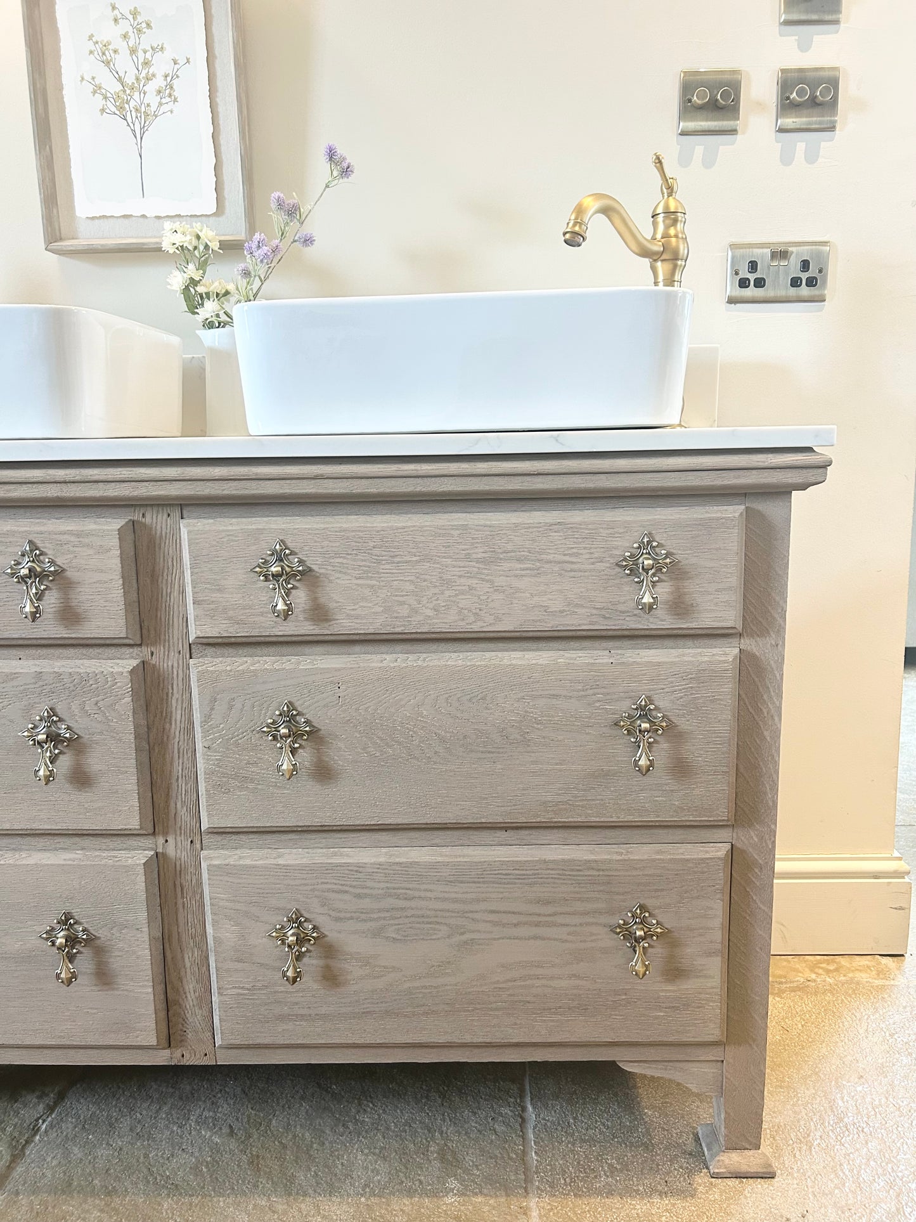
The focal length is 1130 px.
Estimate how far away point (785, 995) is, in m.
1.557
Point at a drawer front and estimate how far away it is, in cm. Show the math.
Location: (462, 573)
Endpoints: (188, 578), (740, 564)
Span in the image = sqrt((740 - 188)^2 + (578 - 564)^2) = 552 px
Actual span: about 54.8 cm
Depth = focal length * actual span / span in the image = 1130 * 54.8 / 552 = 112.2 cm
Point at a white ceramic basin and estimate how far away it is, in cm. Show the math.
Location: (466, 362)
Endpoints: (242, 369), (685, 354)
Span in the image = sqrt((685 - 242)^2 + (369 - 354)^2) = 443 px
Actual span: about 46.2 cm
Depth = focal length * actual span / span in the image = 1130 * 46.2 / 443 = 117.8 cm
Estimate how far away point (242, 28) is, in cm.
149.7
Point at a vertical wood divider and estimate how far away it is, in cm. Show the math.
Location: (172, 784)
Endpoints: (158, 505), (192, 1062)
Span in the image = sqrt((192 - 158)^2 + (1062 - 505)^2) = 558 px
Actual span: about 57.5 cm
Depth = focal length * actual span / span in the image = 1130 * 57.5 / 558 = 116.4 cm
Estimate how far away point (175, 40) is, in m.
1.500
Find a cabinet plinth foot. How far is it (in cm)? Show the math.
Location: (733, 1158)
Endpoints: (700, 1143), (772, 1177)
Span in the image = sqrt((772 - 700)^2 + (1177 - 1143)^2) = 80 px
Actual span: about 8.6 cm
Depth = focal length * actual span / span in the image = 1130 * 8.6 / 80 = 121.5 cm
